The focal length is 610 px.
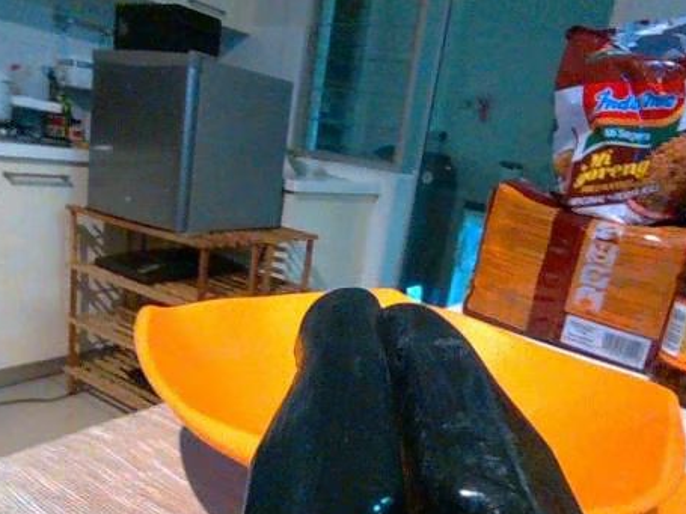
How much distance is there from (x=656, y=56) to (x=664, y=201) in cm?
13.1

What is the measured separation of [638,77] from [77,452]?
1.514 ft

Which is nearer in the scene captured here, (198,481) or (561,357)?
(198,481)

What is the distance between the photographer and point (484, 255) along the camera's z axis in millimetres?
559

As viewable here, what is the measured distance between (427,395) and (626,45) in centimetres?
54.0

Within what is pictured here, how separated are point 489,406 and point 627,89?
0.49 m

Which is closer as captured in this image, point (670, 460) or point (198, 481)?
point (670, 460)

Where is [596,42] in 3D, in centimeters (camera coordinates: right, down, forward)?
(21.0, -17.7, 51.8)

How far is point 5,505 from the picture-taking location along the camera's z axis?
20.3 cm

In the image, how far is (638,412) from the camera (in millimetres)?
236

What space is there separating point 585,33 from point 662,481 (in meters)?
0.46

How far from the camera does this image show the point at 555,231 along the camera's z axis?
20.12 inches

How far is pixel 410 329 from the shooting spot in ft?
0.28

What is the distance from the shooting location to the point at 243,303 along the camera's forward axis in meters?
0.28

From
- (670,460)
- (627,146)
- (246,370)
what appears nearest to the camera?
(670,460)

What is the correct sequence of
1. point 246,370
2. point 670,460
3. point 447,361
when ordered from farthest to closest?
point 246,370, point 670,460, point 447,361

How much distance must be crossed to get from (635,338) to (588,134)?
169mm

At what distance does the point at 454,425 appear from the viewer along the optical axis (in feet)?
0.21

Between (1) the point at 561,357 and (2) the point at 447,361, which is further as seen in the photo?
(1) the point at 561,357

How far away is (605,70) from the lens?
49.1cm

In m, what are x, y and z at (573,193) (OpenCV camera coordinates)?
(0.188, -0.052, 0.507)

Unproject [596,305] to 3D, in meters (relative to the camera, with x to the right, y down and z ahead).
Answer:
(0.205, 0.039, 0.498)

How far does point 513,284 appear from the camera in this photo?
0.54 m
